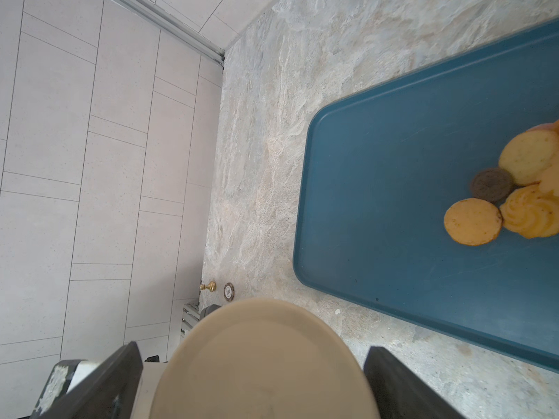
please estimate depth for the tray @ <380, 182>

32.8 cm

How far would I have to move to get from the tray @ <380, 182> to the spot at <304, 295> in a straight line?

20.0 cm

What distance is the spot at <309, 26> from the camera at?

45.9 cm

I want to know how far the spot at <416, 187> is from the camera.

29.9 cm

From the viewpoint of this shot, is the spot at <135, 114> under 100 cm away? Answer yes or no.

yes

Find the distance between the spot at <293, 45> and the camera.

48.5 cm

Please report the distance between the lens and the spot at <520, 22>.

26.3 cm

